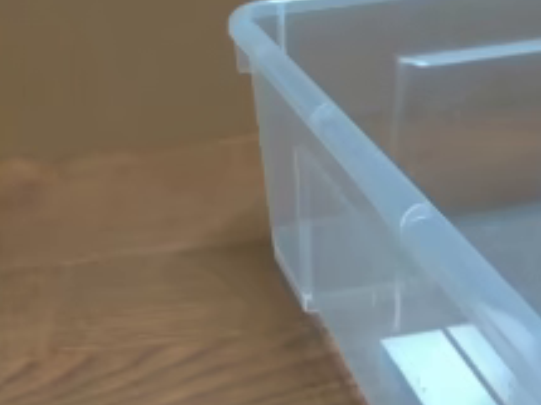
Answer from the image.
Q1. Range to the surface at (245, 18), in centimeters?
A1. About 39.2 cm from the camera.

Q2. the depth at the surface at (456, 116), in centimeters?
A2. Roughly 47.4 cm from the viewpoint.

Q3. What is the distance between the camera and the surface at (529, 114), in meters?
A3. About 0.481 m.

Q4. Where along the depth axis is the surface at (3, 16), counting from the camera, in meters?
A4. 0.551 m, roughly.

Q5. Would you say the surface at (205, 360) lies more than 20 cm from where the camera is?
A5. yes

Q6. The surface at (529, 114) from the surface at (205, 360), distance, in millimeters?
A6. 232 mm

